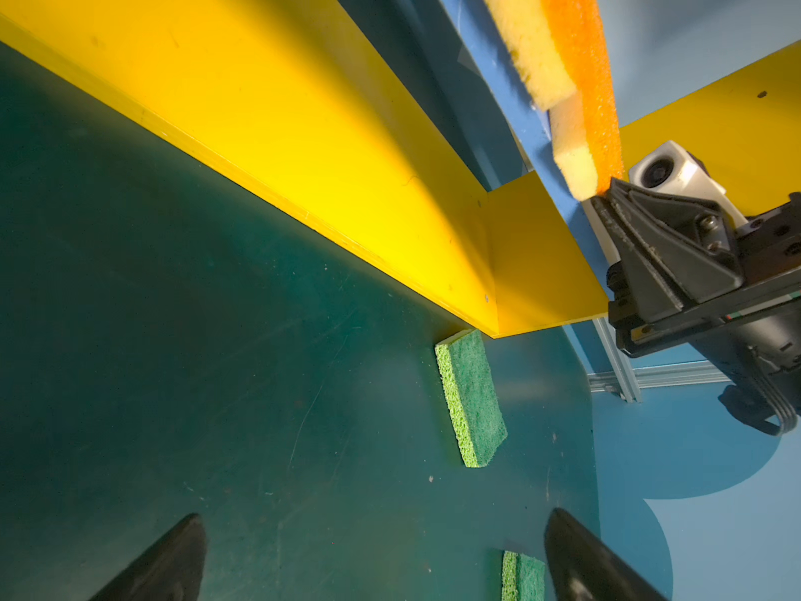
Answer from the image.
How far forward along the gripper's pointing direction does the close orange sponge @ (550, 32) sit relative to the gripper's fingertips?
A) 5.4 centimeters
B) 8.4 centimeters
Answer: B)
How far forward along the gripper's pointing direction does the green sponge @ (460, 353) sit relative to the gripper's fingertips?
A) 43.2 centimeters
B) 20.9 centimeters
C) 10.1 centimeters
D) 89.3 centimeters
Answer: B)
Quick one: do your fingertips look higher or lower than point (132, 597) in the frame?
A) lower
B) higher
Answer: B)
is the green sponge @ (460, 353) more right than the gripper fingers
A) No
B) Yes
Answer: B)
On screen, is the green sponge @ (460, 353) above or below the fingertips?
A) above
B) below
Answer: A)
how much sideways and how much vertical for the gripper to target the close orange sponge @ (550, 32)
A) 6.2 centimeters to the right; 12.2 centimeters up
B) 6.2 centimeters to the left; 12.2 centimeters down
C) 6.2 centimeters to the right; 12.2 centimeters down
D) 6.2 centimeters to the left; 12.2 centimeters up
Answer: A)
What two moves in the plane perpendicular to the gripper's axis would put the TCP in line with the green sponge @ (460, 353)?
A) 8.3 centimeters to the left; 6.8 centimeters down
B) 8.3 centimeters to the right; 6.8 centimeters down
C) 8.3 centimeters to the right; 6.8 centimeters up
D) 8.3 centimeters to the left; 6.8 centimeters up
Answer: B)
